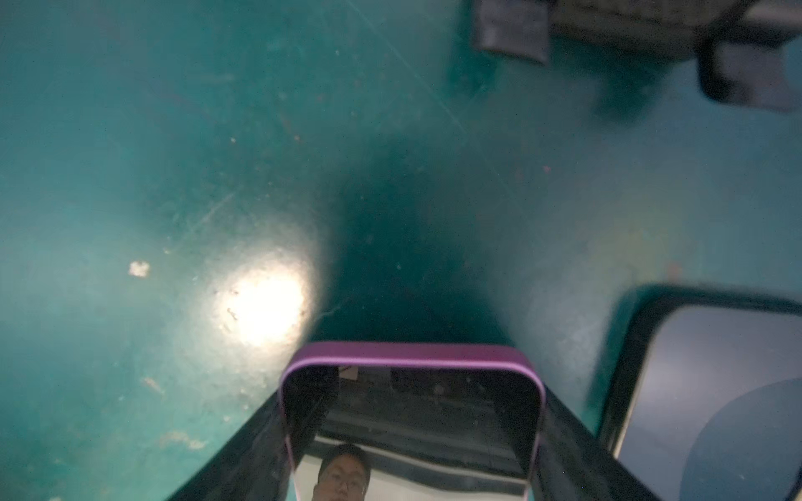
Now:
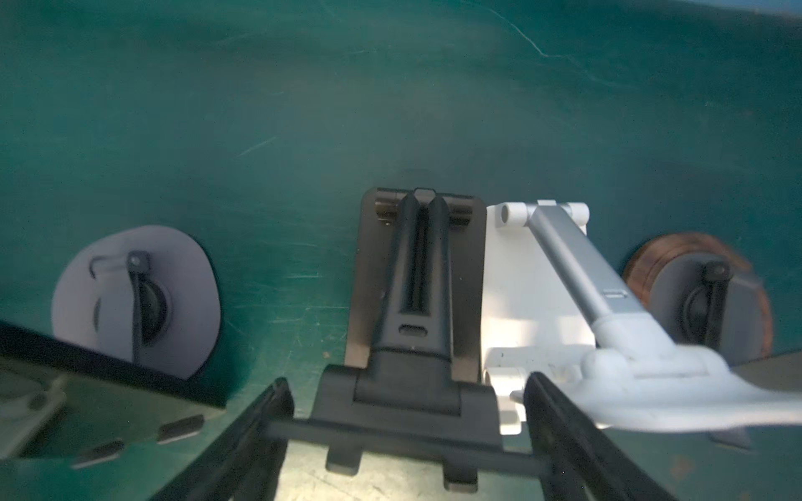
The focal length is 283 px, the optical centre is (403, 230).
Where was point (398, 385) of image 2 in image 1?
moved
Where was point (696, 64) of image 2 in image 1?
out of view
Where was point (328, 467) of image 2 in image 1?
moved
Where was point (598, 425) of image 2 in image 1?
moved
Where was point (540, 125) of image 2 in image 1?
out of view
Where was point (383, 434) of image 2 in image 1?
moved
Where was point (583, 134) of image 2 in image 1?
out of view
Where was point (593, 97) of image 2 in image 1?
out of view
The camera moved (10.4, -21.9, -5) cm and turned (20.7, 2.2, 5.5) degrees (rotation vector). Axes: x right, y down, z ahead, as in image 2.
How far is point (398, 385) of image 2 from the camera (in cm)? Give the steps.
Same point in image 1: it moved, so can't triangulate
Estimated depth ≈ 7.7 cm
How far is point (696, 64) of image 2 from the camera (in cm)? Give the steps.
Same point in image 1: out of view, so can't triangulate
Estimated depth ≈ 18.9 cm
